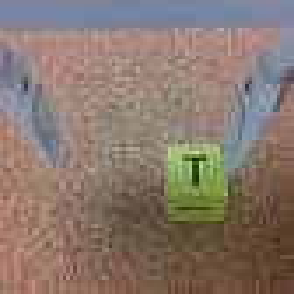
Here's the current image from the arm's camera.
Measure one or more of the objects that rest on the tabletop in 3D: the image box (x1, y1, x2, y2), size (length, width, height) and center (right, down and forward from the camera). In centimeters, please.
yellow letter cube: [164, 144, 228, 220]; [3.5, 3.4, 3.4]; [2.8, 2.2, 22.2] cm

